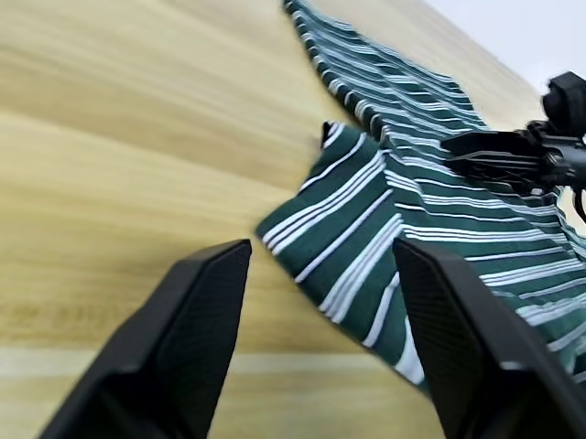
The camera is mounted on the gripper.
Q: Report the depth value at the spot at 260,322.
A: 12.0 centimetres
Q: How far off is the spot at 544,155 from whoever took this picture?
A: 25.1 centimetres
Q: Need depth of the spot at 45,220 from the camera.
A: 9.8 centimetres
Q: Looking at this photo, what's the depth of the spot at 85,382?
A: 4.6 centimetres
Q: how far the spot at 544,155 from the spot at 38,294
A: 35.8 centimetres
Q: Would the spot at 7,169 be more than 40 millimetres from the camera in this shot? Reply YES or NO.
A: YES
